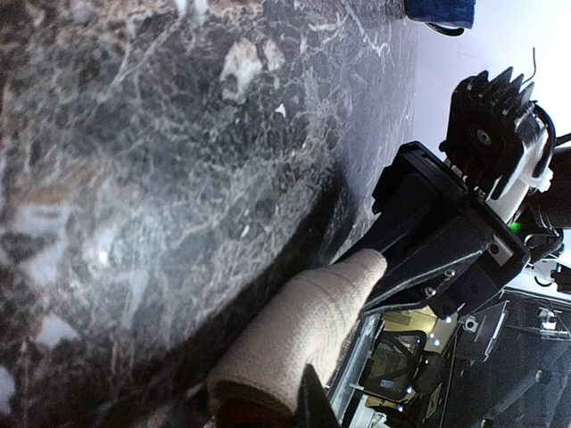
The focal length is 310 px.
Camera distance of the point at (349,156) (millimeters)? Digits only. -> 159
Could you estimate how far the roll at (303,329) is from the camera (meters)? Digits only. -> 0.085
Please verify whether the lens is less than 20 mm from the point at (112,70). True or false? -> false
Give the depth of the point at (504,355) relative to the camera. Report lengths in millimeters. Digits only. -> 2784
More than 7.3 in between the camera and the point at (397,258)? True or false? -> false
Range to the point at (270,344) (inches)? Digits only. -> 3.0
